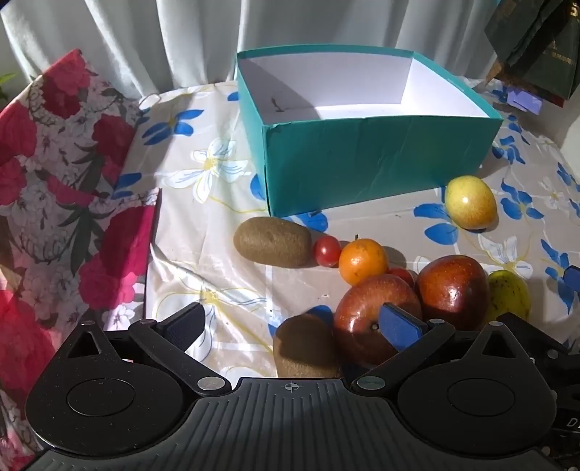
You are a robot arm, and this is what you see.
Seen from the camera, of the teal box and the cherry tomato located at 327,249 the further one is the cherry tomato.
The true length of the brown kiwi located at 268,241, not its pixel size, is 6.6cm.
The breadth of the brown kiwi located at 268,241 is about 4.0cm.
